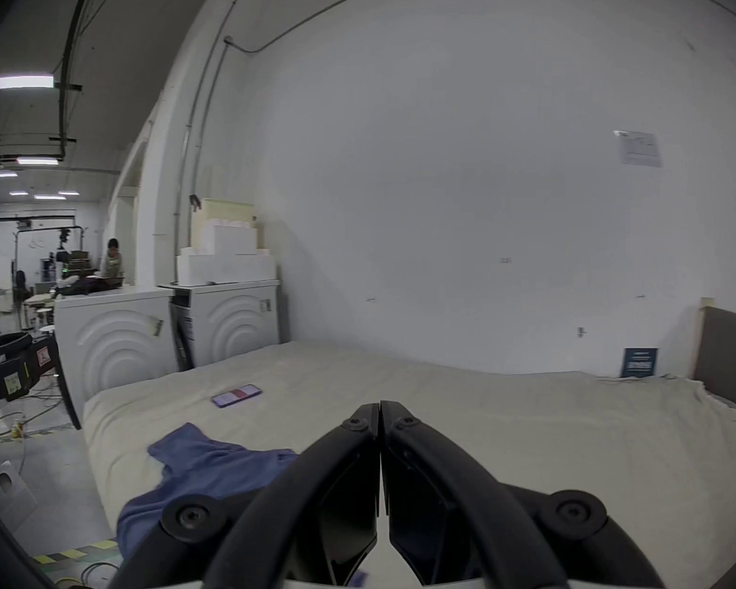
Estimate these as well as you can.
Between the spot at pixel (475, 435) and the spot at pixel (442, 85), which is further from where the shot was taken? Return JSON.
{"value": "spot at pixel (442, 85)"}
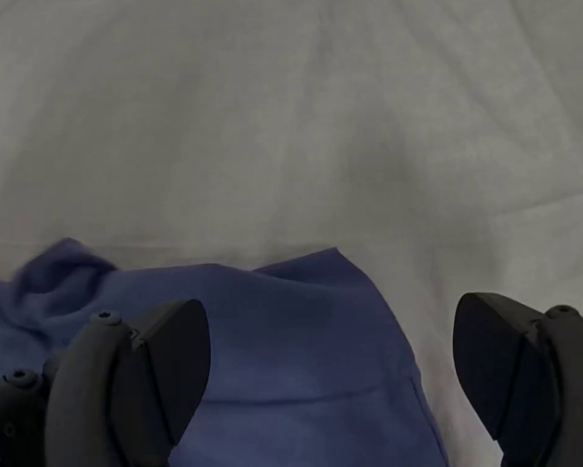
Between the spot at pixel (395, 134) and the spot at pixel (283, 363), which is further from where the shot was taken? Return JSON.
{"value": "spot at pixel (395, 134)"}
